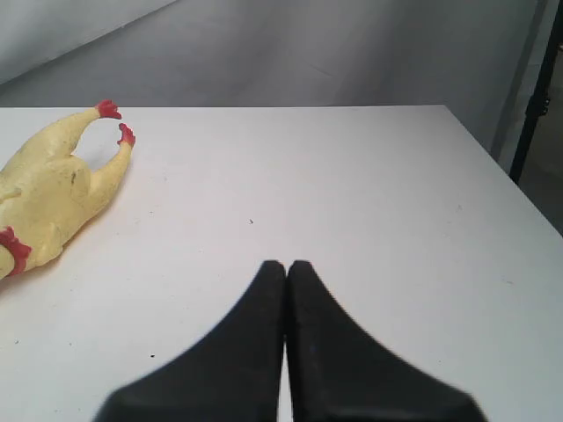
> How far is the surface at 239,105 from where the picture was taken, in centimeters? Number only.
87.8
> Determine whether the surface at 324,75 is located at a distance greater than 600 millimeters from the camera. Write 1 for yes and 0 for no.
1
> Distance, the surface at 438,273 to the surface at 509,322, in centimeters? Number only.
6.2
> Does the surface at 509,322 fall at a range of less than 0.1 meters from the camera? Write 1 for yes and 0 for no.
0
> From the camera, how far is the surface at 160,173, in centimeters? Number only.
49.3
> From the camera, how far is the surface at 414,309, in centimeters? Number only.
33.2
